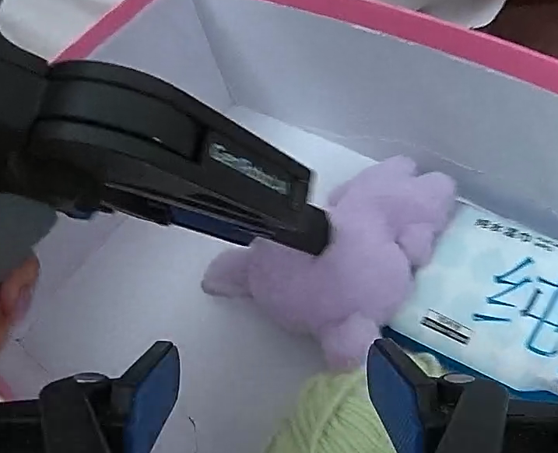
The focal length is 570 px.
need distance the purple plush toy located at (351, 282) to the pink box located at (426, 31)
~105 millimeters
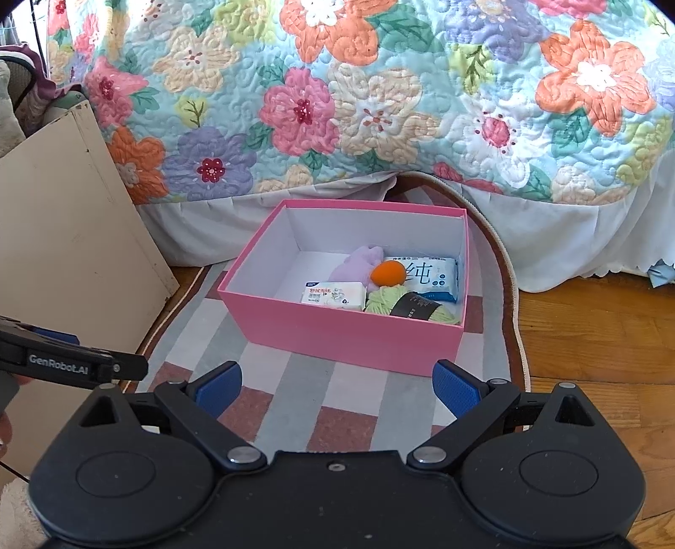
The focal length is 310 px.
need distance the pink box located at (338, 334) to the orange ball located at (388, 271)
~122 millimeters
